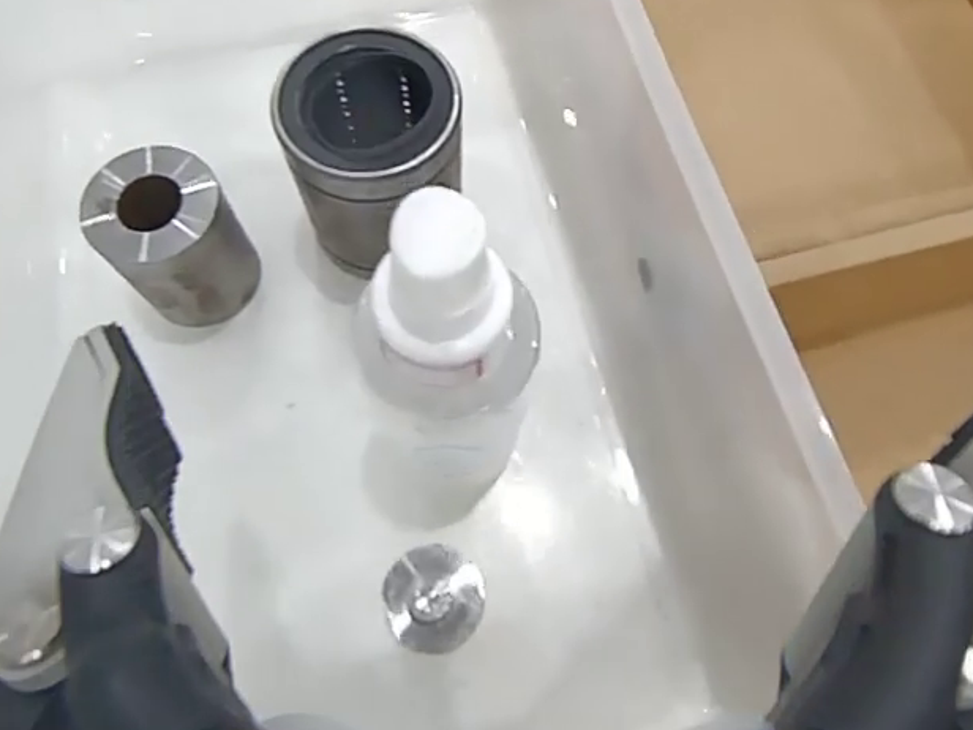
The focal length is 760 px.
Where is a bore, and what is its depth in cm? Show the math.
Position in the image: (171, 237)
Edge pixels: (107, 161), (244, 305)
Apparent size = √((244 − 107)² + (305 − 161)²) = 199 px
True size ≈ 5.9 cm
Distance from the camera = focal length × true size / apparent size = 760 × 5.9 / 199 = 22.5 cm
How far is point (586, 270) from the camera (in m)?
0.264
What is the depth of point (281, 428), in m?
0.241
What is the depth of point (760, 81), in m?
0.308
